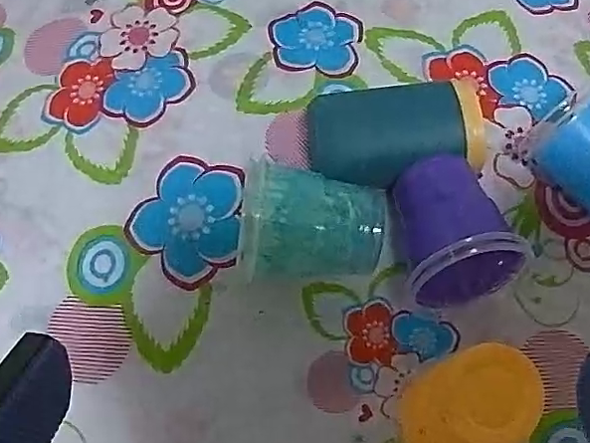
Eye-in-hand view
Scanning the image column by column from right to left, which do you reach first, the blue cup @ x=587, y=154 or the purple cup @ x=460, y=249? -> The blue cup.
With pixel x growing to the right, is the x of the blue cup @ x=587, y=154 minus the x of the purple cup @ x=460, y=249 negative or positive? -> Positive.
